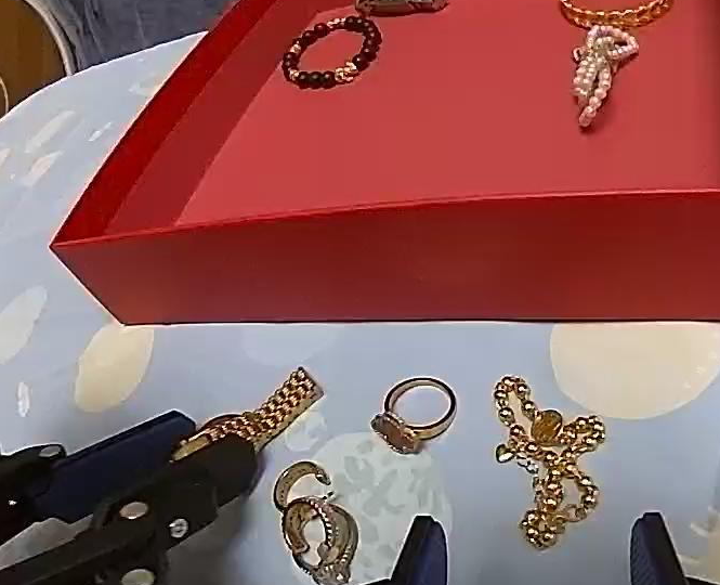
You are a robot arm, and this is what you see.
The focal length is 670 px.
farther one between the surface at (332, 94) and the surface at (170, 301): The surface at (332, 94)
the surface at (434, 277) depth estimate: 7.3in
sensor-to-surface at (589, 43) distance: 9.8in
the surface at (246, 78) depth (from camera): 13.4in
the surface at (442, 130) depth (from camera): 10.5in
the surface at (187, 271) camera range: 8.6in
